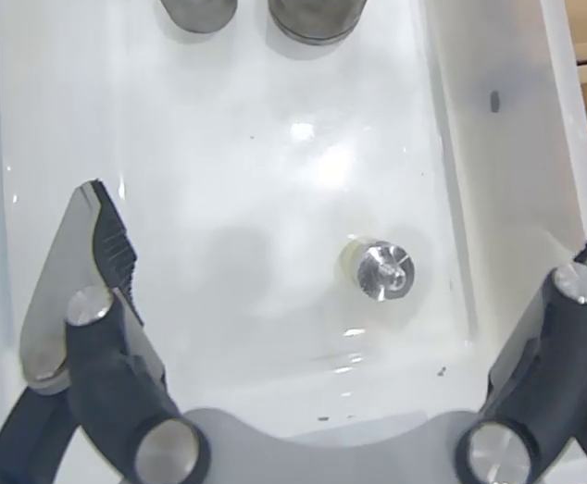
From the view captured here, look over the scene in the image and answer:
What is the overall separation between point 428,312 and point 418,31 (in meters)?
0.155

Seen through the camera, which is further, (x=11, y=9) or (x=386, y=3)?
(x=386, y=3)

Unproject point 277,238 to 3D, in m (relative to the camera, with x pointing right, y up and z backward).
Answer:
(-0.009, 0.002, -0.235)

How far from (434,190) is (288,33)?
0.379 ft

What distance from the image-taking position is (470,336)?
0.788 feet

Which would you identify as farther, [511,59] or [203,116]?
[203,116]

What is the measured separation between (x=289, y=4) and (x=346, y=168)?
88mm

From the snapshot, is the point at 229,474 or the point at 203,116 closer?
the point at 229,474

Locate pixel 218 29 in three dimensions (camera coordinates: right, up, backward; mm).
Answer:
(-42, 112, -225)

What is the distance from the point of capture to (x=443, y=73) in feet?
0.741

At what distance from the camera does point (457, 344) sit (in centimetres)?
24.1

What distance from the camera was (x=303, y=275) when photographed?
23.7 cm

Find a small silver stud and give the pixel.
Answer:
(376, 269)

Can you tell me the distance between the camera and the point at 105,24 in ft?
0.736

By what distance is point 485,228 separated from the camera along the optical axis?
0.216 meters

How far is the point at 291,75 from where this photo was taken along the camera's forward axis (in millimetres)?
229

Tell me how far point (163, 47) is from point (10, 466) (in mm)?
198

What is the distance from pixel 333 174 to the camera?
233mm
